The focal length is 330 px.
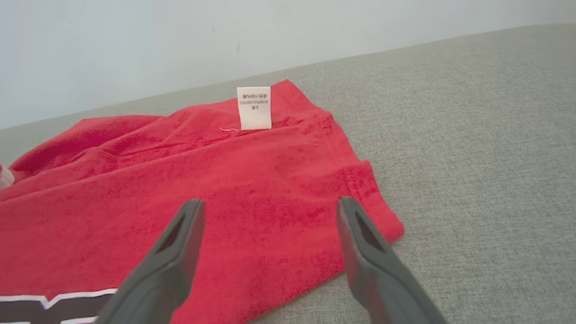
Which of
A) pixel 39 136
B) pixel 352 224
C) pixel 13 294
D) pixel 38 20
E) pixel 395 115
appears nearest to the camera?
pixel 352 224

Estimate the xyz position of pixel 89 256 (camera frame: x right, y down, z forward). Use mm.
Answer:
(-108, 51, 170)

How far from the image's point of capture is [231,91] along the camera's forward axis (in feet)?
1.268

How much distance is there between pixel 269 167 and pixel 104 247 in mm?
107

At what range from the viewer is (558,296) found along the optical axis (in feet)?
0.456

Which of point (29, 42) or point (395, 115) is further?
point (29, 42)

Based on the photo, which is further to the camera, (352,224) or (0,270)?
(0,270)

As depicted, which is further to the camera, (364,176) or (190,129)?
(190,129)

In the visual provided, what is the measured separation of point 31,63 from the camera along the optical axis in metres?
0.595

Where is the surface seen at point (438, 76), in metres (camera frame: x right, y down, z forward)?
(0.139, -0.079, 0.314)

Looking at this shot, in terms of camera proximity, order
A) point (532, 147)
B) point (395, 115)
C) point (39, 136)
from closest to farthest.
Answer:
point (532, 147) < point (395, 115) < point (39, 136)

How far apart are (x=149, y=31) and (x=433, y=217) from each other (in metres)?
0.554

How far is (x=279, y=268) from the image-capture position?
165 mm

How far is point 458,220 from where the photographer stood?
0.179m

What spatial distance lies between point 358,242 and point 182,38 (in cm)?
57.1

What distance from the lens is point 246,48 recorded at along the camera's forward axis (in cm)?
57.7

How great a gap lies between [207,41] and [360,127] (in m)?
0.404

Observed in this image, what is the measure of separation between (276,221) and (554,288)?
0.449 feet

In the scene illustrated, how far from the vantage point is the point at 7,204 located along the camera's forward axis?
0.181 metres

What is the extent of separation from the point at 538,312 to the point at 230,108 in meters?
0.243

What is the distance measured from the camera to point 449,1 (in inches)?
20.84

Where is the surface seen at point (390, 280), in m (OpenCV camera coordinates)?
(0.024, 0.028, 0.074)

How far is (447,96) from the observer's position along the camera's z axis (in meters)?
0.281
